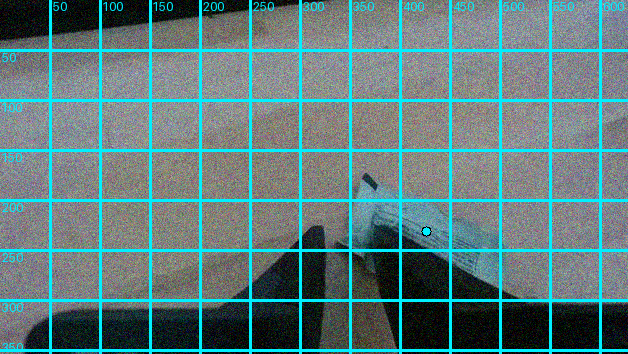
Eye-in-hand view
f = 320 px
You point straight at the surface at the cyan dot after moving 2 cm right and 1 cm up.
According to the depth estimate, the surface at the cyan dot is 10 cm from the camera.
